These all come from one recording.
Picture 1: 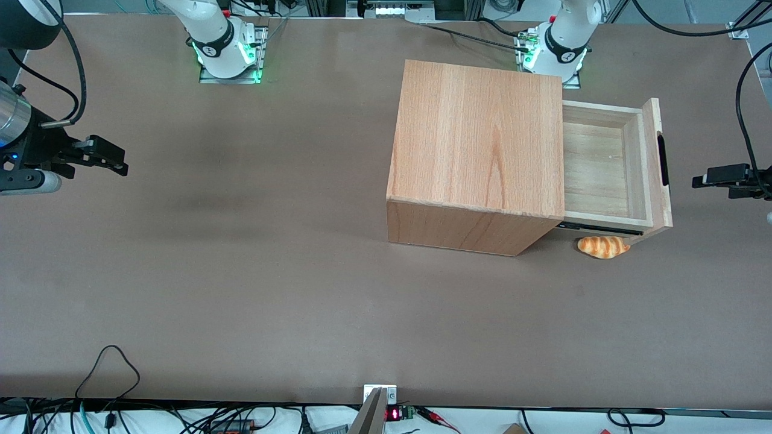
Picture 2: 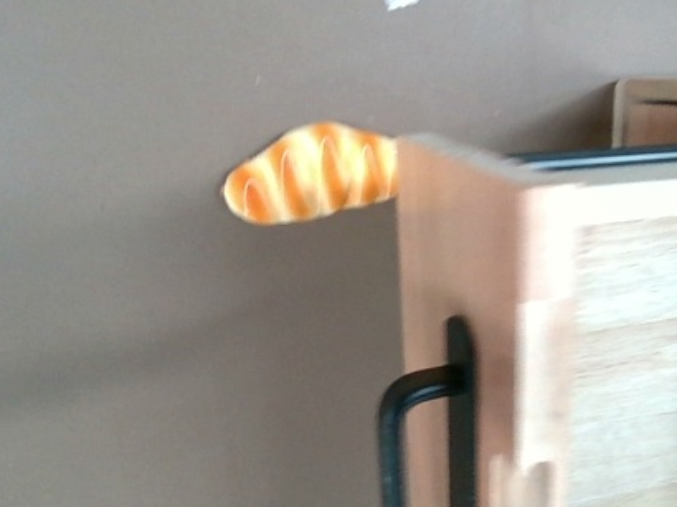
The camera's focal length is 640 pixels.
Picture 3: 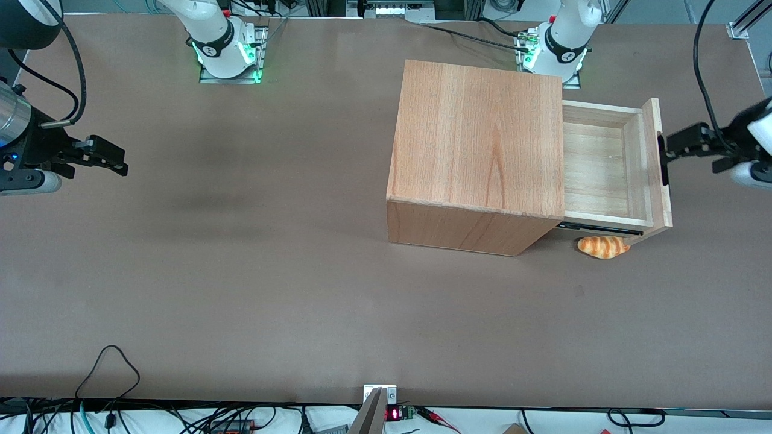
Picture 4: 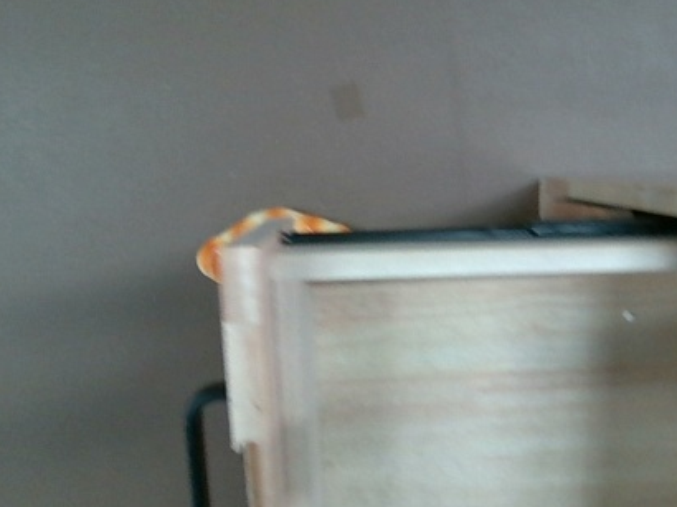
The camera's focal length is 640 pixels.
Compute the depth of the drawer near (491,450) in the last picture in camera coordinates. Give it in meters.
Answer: 0.390 meters.
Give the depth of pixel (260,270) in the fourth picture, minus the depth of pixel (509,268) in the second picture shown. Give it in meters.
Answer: 0.096 meters.
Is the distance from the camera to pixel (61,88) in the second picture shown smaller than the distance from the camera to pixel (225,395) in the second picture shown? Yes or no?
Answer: Yes.
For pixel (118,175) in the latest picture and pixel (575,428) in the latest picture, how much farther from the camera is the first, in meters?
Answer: 0.201 meters.
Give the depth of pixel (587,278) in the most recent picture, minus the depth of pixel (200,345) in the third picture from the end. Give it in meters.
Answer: -0.120 meters.
